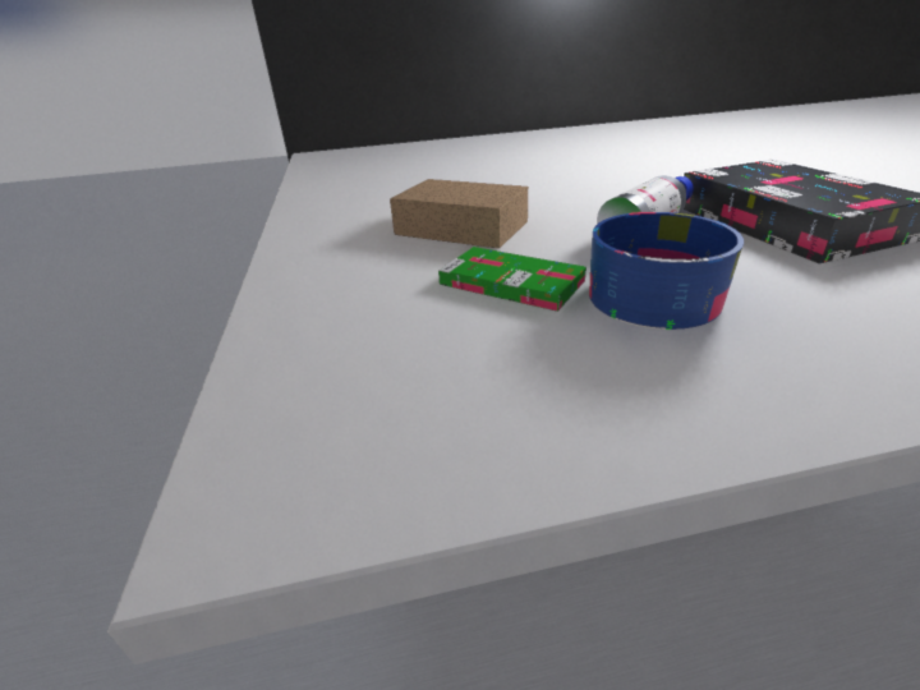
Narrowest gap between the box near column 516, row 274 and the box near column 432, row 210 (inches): 1.4
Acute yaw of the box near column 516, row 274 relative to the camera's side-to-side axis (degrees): 32
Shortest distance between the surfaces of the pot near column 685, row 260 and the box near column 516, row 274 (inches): 0.3
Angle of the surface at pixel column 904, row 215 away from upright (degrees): 0
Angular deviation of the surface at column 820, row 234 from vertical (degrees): 0
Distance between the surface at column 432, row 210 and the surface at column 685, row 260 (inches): 10.6
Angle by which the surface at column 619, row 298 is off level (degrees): 87
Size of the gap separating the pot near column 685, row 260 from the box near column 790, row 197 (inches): 4.4
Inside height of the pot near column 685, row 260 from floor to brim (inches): 2.0
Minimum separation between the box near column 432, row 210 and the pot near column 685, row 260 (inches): 4.4
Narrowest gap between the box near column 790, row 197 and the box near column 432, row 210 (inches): 7.0
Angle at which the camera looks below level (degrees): 33
